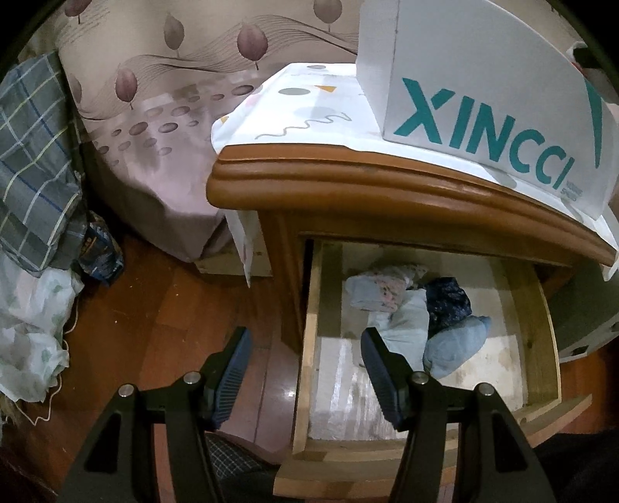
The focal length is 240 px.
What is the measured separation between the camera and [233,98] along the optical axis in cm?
37.4

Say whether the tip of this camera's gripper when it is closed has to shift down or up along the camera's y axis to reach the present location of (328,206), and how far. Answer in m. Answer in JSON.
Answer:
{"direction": "up", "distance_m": 0.067}

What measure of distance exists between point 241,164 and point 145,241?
828 millimetres

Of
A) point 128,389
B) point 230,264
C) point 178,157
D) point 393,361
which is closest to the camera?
point 128,389

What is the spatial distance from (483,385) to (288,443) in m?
0.50

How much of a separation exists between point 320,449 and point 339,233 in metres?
0.19

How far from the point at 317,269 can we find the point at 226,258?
384mm

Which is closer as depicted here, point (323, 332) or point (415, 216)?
point (415, 216)

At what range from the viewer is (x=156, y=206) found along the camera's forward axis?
1.529 feet

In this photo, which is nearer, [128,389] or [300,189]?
[128,389]

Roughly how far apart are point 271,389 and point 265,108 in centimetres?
52.0

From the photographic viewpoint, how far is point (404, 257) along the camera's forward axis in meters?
0.34

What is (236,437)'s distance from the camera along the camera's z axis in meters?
0.41

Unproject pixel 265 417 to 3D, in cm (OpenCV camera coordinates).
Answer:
(-9.0, 33.4, 44.4)

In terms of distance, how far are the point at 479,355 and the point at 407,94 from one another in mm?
332

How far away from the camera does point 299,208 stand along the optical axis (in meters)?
0.13

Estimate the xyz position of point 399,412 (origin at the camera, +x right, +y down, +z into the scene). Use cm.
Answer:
(3.1, 4.8, 6.3)

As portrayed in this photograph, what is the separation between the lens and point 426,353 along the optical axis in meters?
0.24

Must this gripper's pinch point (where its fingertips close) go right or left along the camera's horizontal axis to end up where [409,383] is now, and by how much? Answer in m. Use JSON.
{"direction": "right", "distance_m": 0.037}

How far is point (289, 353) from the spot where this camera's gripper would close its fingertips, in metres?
0.43

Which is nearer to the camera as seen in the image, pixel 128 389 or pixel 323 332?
pixel 128 389

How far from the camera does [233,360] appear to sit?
0.09 metres

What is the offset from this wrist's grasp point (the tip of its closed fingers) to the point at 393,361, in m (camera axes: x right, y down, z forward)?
(0.036, 0.003, -0.045)

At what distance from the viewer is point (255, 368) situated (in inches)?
19.95

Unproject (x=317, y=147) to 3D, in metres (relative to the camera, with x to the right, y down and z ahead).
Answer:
(0.006, -0.065, 0.117)

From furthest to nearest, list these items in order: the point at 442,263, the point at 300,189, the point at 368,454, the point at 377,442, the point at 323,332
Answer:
the point at 442,263
the point at 323,332
the point at 377,442
the point at 368,454
the point at 300,189

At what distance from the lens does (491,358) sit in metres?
0.25
